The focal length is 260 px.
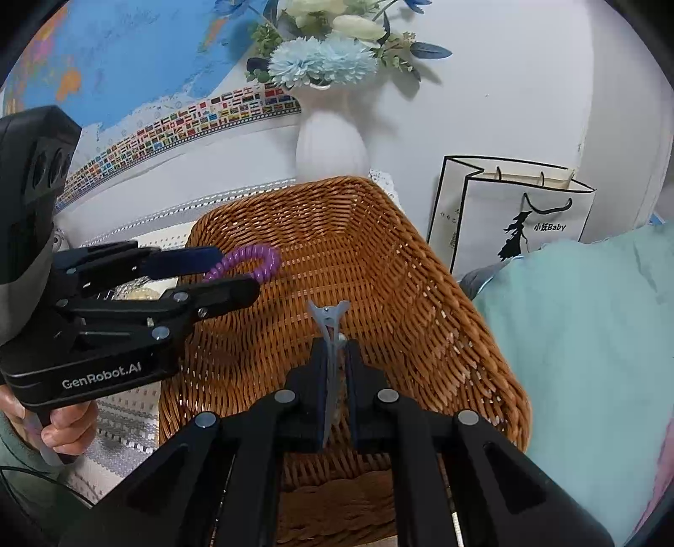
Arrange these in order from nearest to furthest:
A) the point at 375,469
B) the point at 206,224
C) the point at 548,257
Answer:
the point at 375,469 < the point at 548,257 < the point at 206,224

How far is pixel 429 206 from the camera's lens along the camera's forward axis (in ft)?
1.485

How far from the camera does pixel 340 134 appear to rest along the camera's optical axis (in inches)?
10.20

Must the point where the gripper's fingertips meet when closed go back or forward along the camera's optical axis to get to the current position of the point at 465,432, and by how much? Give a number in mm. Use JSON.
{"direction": "back", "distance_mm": 71}

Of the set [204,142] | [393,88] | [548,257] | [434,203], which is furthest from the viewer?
[434,203]

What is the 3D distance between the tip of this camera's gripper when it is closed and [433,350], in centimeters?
6.7

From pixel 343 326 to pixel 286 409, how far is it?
13.0 cm

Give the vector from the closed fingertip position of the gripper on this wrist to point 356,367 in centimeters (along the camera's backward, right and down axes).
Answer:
(3.3, 0.7, -0.3)

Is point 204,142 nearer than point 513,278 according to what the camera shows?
No

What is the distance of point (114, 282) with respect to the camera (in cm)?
11.7

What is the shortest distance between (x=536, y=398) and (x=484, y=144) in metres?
0.411

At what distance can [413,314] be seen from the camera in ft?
0.580

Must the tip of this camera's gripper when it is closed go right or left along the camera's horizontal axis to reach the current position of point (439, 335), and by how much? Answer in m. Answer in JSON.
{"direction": "right", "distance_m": 0.064}

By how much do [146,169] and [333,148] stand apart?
35.6 cm

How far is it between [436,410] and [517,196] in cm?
34.6

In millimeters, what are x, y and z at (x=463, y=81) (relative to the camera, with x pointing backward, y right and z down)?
(-280, 200, -313)

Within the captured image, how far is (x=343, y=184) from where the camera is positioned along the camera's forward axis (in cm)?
26.1

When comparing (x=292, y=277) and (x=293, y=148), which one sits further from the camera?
(x=293, y=148)

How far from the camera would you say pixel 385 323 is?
7.88 inches

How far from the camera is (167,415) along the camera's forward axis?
11.0 centimetres

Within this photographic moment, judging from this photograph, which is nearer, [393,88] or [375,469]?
[375,469]

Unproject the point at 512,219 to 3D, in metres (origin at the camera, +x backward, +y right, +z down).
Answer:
(-0.351, 0.294, -0.101)

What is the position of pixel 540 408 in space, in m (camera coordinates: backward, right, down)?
(-0.126, 0.148, 0.093)

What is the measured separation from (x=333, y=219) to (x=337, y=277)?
7.8 centimetres

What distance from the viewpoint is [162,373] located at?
7.5cm

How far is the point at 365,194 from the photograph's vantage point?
0.831 feet

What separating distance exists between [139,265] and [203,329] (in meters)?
0.069
